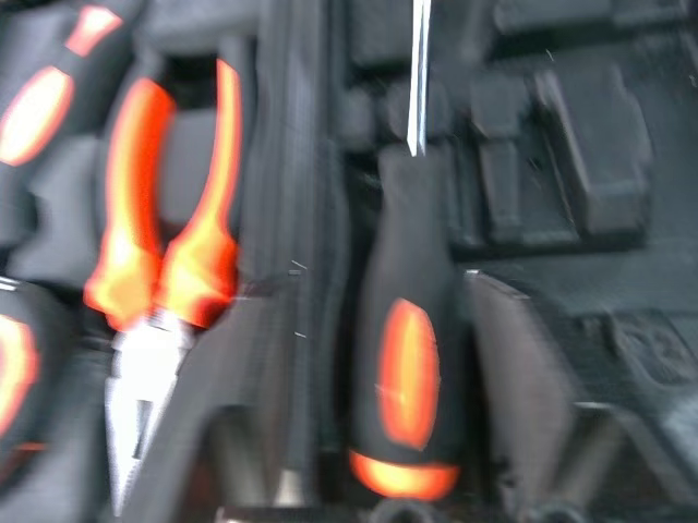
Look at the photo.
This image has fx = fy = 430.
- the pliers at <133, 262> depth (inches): 5.0
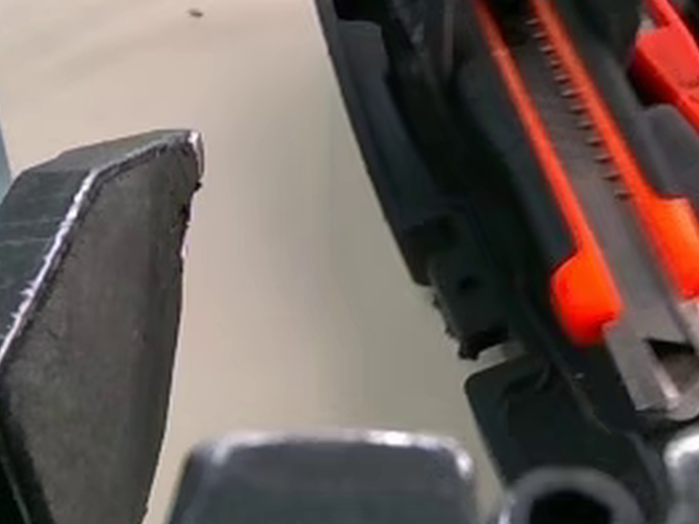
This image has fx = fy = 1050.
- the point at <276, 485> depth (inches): 2.1
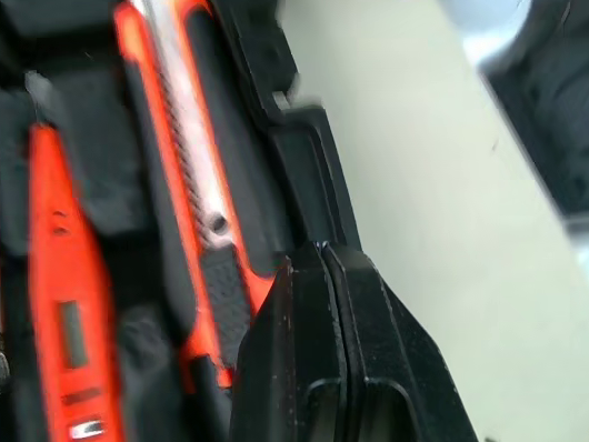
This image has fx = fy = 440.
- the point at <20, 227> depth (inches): 4.7
